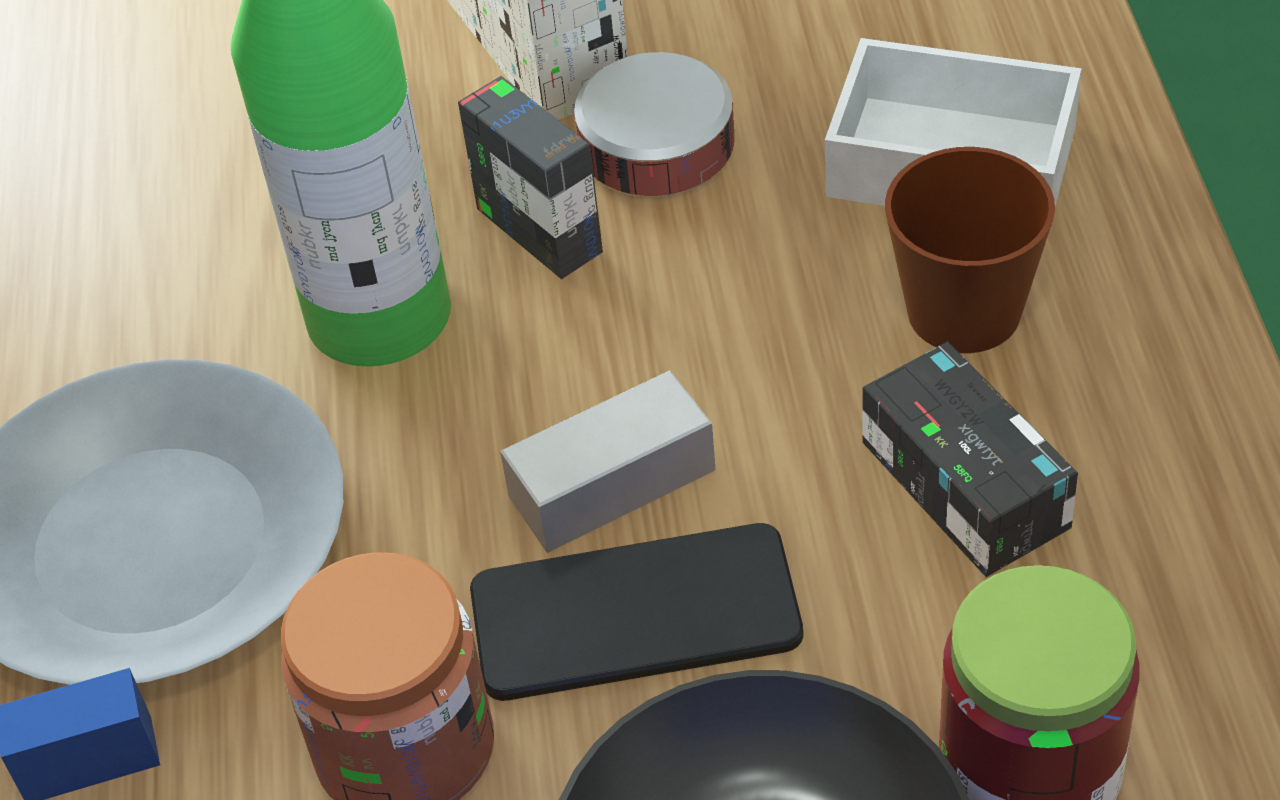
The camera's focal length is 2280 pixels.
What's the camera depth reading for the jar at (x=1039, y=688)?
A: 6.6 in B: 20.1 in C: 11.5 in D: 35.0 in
D: 35.0 in
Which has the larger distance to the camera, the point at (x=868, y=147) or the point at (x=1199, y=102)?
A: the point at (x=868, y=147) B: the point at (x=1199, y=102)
B: the point at (x=1199, y=102)
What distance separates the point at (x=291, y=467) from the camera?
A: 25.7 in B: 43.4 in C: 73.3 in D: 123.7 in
B: 43.4 in
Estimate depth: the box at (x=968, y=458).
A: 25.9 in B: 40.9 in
B: 40.9 in
